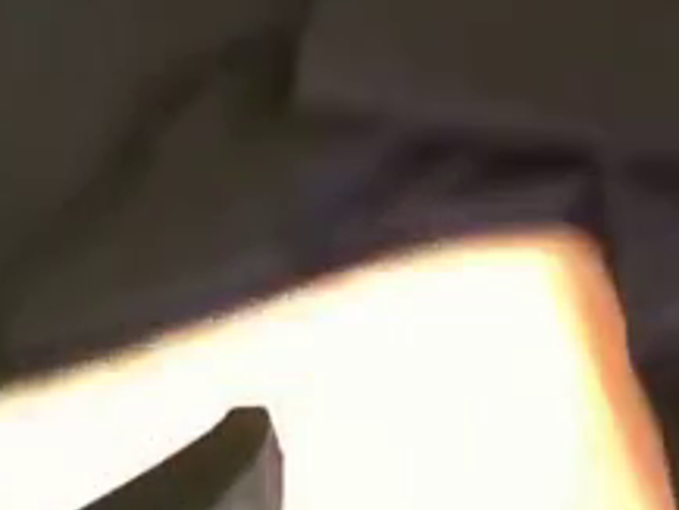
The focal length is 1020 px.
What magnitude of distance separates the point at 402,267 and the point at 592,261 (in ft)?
0.087

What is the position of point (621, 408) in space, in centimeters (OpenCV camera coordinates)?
(3.9, 2.1, 13.7)

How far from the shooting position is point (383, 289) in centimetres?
14.2

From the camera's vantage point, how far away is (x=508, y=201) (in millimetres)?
141

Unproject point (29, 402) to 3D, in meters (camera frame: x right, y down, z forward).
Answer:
(-0.042, 0.020, 0.145)

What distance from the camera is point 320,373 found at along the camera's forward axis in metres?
0.142

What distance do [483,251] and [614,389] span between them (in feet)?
0.086

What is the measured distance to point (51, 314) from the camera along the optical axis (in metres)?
0.146

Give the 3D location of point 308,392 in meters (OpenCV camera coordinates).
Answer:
(-0.004, 0.019, 0.141)

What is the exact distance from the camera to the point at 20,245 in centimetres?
14.8

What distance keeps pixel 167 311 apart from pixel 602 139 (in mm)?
64

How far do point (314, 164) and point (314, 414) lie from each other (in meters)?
0.035

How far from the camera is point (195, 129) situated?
14.8 cm

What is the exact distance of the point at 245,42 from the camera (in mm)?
150

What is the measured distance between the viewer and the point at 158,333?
0.473 ft

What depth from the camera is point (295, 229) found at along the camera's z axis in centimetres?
14.3

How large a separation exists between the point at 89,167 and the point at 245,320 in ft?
0.103
